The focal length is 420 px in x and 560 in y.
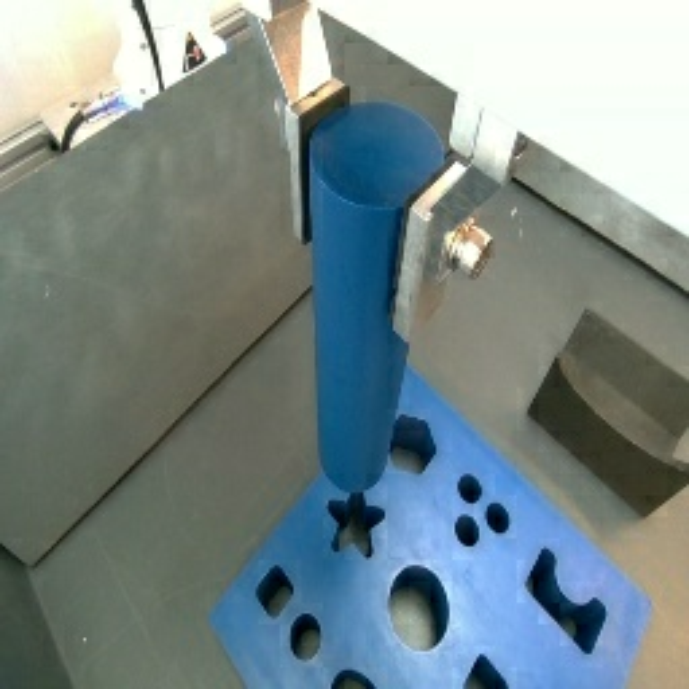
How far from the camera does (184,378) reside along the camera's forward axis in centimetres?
42.1

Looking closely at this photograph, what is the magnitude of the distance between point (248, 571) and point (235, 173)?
29.3 cm

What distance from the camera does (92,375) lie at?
376 mm

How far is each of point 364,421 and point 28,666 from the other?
11.88 inches

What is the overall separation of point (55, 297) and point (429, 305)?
351mm

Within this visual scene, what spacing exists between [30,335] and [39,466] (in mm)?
84

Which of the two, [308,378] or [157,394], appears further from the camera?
[308,378]

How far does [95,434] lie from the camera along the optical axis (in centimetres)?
37.8

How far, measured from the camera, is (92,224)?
37.3cm

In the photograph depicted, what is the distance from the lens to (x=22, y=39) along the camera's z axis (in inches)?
22.08

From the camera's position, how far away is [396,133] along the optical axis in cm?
13.1

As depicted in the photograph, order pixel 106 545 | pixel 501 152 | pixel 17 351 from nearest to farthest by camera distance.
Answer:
1. pixel 501 152
2. pixel 17 351
3. pixel 106 545

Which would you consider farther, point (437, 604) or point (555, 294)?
point (555, 294)

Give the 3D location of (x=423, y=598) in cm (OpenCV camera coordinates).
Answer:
(7.0, 15.1, 33.6)

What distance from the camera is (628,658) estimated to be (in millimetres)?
281

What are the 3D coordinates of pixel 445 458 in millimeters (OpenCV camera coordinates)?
(90, 69, 347)

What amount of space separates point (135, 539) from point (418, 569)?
24.7 cm

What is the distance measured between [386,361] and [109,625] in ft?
1.05

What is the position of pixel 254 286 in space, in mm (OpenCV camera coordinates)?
(-89, -49, 456)

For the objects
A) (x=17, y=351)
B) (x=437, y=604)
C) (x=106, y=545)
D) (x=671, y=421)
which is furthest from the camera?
(x=671, y=421)

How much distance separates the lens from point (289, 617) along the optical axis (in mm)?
296

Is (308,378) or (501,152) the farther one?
(308,378)

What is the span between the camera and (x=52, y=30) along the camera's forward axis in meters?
0.57
